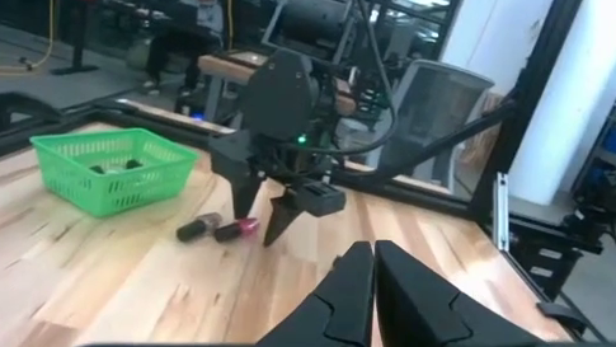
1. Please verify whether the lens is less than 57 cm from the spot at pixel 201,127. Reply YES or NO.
NO
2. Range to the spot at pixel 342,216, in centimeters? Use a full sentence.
The camera sees the spot at pixel 342,216 at a depth of 63.9 cm.
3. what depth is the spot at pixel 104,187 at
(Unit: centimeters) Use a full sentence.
From where the picture was taken, the spot at pixel 104,187 is about 44.0 cm away.
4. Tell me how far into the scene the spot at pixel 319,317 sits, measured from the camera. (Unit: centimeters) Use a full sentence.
The z-distance from the camera to the spot at pixel 319,317 is 6.3 cm.
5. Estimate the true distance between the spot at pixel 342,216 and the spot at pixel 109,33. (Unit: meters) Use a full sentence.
As the crow flies, the spot at pixel 342,216 to the spot at pixel 109,33 is 4.277 m.
